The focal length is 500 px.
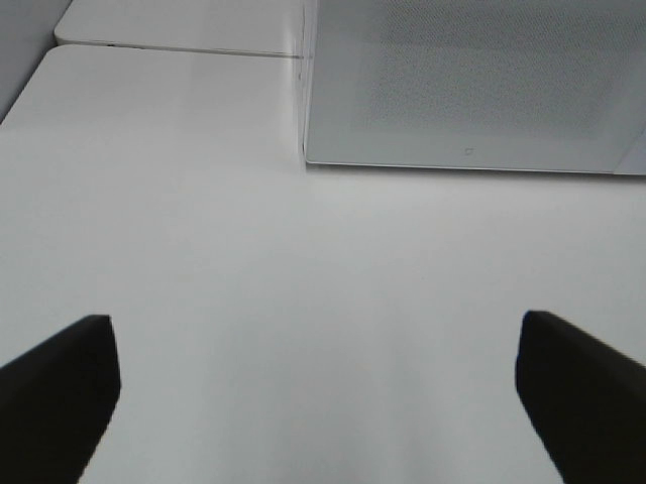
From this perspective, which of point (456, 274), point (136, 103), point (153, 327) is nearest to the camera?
point (153, 327)

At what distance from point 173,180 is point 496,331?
0.331 meters

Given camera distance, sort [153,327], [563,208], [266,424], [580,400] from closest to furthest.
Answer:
[580,400] < [266,424] < [153,327] < [563,208]

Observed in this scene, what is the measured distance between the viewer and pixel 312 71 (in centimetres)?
42.7

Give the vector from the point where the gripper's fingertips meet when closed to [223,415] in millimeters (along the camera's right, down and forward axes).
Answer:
(-68, 104, 227)

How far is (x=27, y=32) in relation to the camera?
59.6 cm

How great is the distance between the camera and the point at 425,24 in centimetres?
39.0

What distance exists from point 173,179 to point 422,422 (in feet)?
1.054

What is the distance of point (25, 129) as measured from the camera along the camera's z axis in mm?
535

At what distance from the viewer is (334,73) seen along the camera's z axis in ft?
1.370

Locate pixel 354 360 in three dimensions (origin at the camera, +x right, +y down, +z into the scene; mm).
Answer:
(26, 108, 382)

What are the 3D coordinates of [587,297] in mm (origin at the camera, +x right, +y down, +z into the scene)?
(230, 67, 433)

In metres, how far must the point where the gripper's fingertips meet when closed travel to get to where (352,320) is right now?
0.290

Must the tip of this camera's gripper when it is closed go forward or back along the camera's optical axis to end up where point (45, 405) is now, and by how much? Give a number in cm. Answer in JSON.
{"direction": "back", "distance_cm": 3.0}

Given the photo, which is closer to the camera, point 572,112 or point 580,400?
point 580,400

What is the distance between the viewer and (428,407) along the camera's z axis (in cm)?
36.2

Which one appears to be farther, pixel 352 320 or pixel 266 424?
pixel 352 320

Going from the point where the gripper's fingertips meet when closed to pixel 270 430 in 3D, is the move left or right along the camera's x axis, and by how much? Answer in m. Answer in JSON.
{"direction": "left", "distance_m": 0.035}

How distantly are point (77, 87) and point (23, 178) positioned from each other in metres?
0.156

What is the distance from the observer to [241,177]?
0.508 metres

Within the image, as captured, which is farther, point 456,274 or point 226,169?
point 226,169

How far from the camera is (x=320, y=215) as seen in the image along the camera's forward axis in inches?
18.93

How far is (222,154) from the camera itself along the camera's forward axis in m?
0.531

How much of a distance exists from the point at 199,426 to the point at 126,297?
0.125m

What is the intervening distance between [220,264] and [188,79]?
292 millimetres

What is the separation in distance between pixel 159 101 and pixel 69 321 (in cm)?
29.3

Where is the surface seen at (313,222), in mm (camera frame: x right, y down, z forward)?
(-7, 2, 474)
